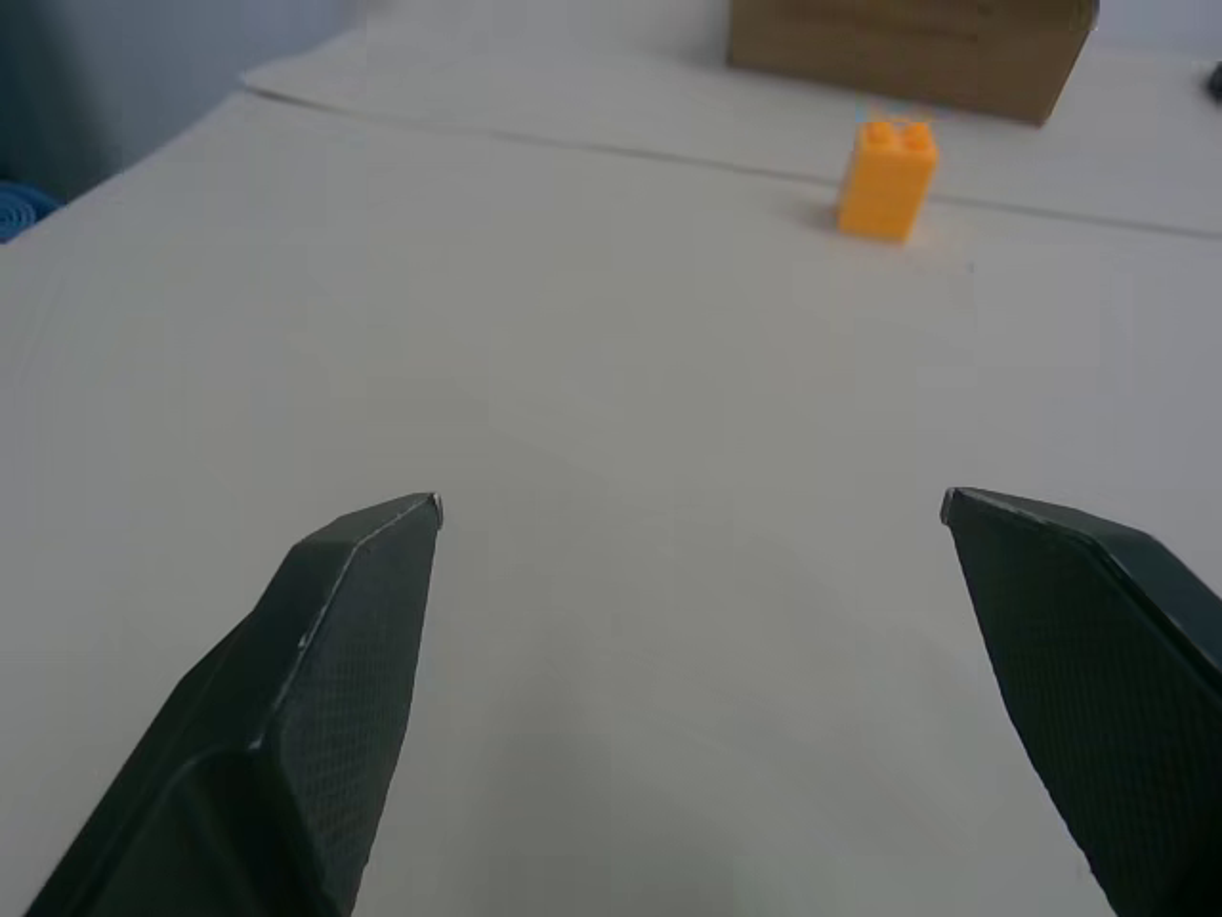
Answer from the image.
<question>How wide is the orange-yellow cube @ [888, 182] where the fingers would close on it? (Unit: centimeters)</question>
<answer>3.3cm or so.</answer>
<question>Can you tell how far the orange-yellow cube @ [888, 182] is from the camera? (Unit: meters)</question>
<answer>About 0.306m.</answer>
